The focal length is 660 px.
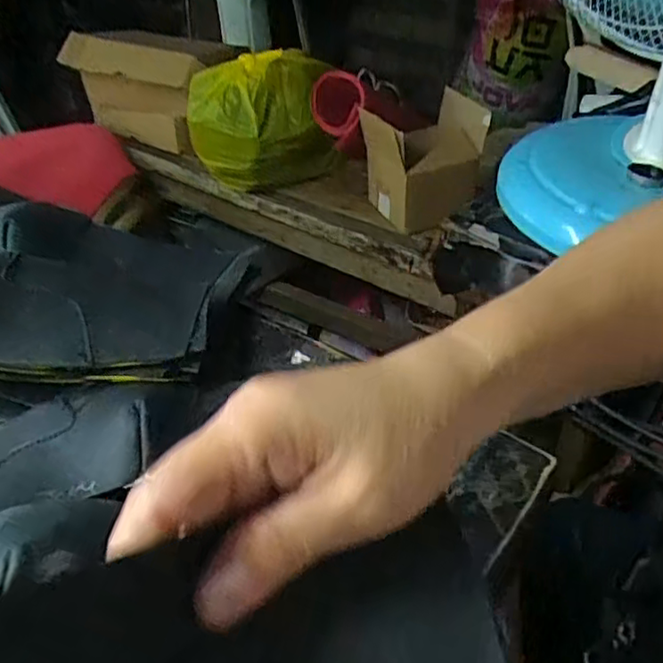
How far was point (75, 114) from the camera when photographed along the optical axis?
2508mm

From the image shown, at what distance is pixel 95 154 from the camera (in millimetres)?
1356

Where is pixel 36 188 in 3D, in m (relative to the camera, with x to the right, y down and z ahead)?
(-0.611, -0.297, 1.359)

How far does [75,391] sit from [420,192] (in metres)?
0.70

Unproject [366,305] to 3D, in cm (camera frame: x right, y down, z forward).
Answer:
(7.1, -5.3, 133.1)

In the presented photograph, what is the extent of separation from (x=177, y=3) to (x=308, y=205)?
146.4 centimetres

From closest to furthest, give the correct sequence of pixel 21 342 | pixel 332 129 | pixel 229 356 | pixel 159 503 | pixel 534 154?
pixel 159 503, pixel 21 342, pixel 229 356, pixel 534 154, pixel 332 129

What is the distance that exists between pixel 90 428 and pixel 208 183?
0.96m

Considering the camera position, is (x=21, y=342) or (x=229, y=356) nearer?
(x=21, y=342)

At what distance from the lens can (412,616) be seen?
0.649ft

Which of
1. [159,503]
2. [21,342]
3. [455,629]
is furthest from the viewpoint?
[21,342]

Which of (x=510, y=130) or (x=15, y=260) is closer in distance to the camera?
(x=15, y=260)

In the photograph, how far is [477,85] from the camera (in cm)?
208.9

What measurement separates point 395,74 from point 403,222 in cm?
146.0

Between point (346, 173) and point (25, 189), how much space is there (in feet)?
2.25

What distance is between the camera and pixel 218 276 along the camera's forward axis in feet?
1.59

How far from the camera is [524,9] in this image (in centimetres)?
180.0

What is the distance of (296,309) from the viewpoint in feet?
4.66

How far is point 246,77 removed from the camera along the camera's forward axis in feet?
3.48

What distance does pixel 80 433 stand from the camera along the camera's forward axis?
373 mm

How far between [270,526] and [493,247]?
1.904ft

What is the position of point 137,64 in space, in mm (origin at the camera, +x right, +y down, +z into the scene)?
(-351, -483, 1187)
